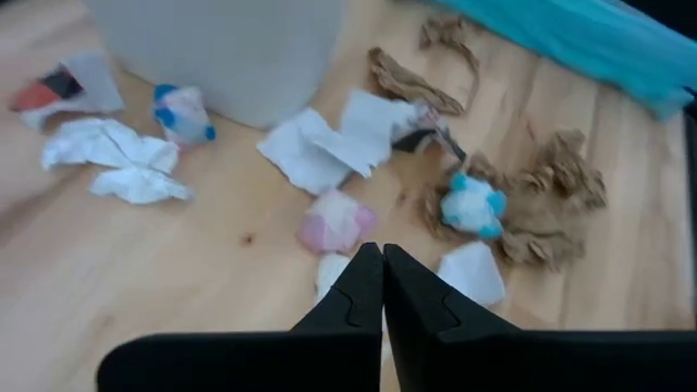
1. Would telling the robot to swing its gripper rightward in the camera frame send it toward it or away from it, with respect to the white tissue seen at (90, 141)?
away from it
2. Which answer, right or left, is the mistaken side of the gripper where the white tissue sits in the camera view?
right
